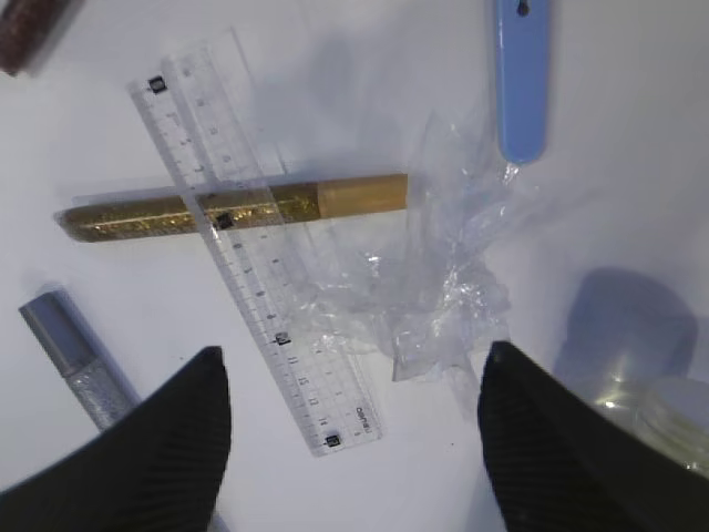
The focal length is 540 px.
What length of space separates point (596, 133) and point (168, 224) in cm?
15.5

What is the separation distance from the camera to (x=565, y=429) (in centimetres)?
8.3

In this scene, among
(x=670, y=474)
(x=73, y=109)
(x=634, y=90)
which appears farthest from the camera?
(x=73, y=109)

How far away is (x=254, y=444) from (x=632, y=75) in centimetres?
19.8

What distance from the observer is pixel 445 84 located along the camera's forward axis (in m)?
0.191

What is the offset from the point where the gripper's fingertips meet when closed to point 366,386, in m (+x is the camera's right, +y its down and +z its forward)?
(0.005, 0.030, 0.092)

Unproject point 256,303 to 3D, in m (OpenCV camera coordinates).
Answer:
(-0.038, 0.022, 0.206)

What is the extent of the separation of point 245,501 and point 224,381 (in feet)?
0.479

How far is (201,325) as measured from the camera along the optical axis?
0.217 m

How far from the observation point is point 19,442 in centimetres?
23.8

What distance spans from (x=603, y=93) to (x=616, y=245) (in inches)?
2.09

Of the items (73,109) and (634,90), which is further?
(73,109)

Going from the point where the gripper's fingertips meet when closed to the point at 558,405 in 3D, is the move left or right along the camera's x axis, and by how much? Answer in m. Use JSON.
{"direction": "right", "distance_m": 0.034}

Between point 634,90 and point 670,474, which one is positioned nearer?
point 670,474

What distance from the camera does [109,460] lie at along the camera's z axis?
0.075m

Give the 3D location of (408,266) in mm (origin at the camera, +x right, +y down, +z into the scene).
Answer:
(19, 8, 203)

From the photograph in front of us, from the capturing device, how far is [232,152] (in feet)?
0.661

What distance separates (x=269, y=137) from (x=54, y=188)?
0.088 meters

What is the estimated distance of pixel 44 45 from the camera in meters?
0.203

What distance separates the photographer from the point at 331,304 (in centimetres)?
20.7

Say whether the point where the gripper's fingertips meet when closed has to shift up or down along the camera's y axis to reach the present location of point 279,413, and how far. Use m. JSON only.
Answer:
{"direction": "down", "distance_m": 0.043}

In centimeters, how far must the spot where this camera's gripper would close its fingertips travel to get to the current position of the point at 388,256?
8.5

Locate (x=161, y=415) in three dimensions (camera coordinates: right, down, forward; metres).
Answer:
(-0.031, 0.027, 0.087)

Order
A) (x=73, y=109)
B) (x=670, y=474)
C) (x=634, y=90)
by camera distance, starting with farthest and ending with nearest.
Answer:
(x=73, y=109), (x=634, y=90), (x=670, y=474)

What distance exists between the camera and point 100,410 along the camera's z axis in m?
0.216

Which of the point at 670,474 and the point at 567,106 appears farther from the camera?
the point at 567,106

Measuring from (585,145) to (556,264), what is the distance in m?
0.043
